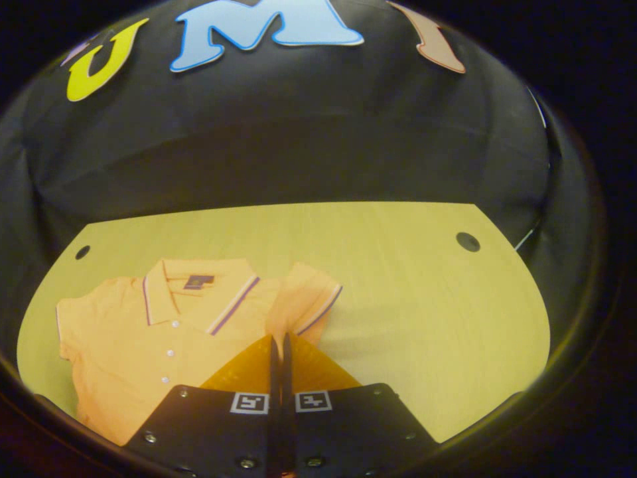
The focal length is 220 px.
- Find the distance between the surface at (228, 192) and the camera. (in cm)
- Somewhere near 42cm.
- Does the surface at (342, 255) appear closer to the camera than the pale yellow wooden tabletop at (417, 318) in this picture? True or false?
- False.
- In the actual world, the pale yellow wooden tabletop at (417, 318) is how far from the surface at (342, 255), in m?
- Roughly 0.15m.
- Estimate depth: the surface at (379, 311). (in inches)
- It's about 9in away.
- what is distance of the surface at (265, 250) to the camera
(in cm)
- 33cm.
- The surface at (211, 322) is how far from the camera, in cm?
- Its depth is about 21cm.
